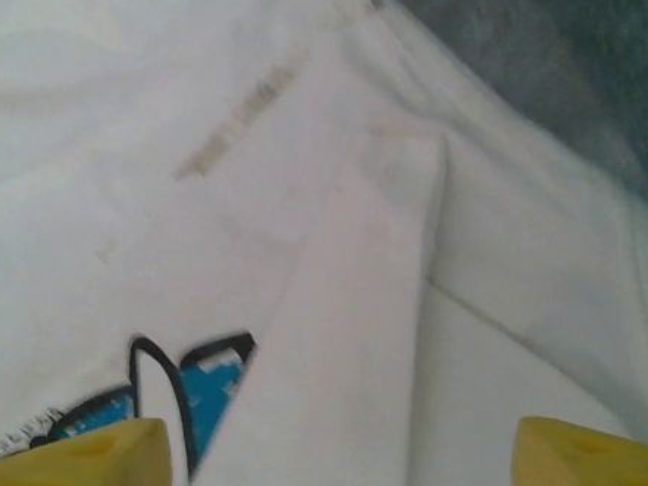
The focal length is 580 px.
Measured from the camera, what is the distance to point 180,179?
0.245 metres

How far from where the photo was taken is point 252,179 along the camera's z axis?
0.231 metres

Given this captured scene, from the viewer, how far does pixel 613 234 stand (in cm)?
17.9

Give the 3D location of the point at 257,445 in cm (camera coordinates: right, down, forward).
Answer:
(-2.6, 8.0, 22.8)

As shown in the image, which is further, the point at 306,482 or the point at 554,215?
the point at 306,482

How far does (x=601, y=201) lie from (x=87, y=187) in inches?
8.45

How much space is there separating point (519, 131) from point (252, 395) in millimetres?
142

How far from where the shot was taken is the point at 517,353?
0.190 meters

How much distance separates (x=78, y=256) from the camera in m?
0.266

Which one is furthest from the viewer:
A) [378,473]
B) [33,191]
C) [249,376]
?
[33,191]

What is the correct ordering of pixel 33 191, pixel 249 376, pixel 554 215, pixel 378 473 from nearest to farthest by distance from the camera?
pixel 554 215, pixel 378 473, pixel 249 376, pixel 33 191

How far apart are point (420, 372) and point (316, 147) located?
0.301 ft

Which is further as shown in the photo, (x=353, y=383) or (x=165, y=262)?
(x=165, y=262)

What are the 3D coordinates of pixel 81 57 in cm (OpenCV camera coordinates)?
(-11.3, -8.6, 26.7)

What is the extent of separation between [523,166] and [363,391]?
9.8 centimetres

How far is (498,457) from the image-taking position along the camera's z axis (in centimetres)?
19.2

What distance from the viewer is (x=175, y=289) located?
0.245 m

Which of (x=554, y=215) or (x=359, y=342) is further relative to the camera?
(x=359, y=342)

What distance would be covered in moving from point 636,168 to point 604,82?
0.029 metres

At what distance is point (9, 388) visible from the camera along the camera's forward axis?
0.283 metres

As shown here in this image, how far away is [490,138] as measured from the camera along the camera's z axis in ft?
0.637

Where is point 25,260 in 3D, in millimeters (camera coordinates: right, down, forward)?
(-144, 8, 279)

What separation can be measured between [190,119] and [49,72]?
8.7cm
